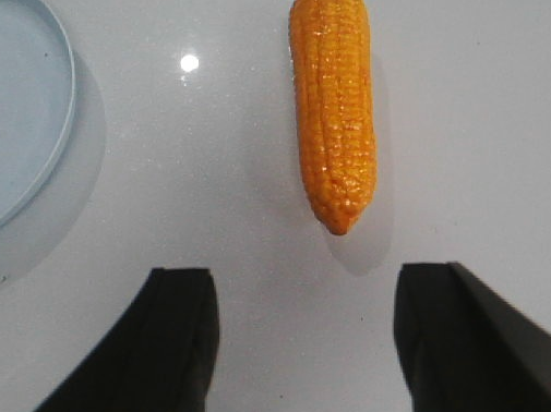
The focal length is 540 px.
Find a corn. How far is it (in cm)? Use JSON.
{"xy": [333, 104], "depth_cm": 26.3}
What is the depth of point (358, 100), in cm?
26.5
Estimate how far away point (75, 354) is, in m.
0.271
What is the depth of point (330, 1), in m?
0.280
